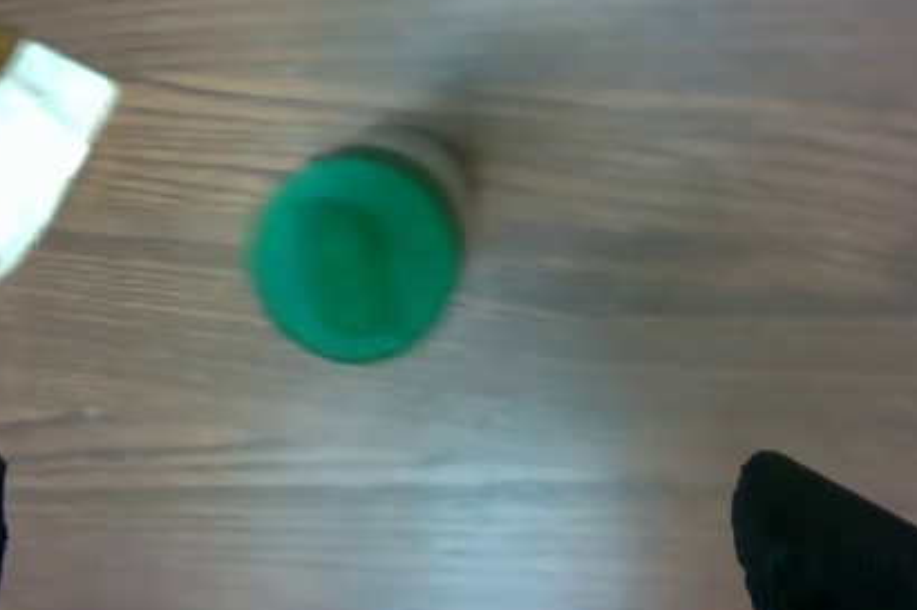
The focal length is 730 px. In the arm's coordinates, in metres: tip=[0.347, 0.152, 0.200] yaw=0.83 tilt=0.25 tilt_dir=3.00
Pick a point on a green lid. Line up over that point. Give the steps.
Green lid: at (356, 237)
Where the gripper would land: (447, 248)
Offset right in the picture ≈ -0.028 m
Offset up in the picture ≈ 0.002 m
Picture right, in the arm's axes = (cos(yaw), sin(yaw)) = (cos(0.83), sin(0.83)) = (0.675, 0.738)
Picture up, in the arm's axes = (-sin(yaw), cos(yaw)) = (-0.738, 0.675)
Move = offset right × picture right + offset up × picture up = -0.028 × (0.675, 0.738) + 0.002 × (-0.738, 0.675) = (-0.020, -0.019) m
Target = tip + move = (0.347, 0.152) + (-0.020, -0.019) = (0.327, 0.133) m
Length of the move = √((-0.020)² + (-0.019)²) = 0.028 m
Lined up to begin with (within 0.02 m)? 0.028 ≥ 0.02, so no
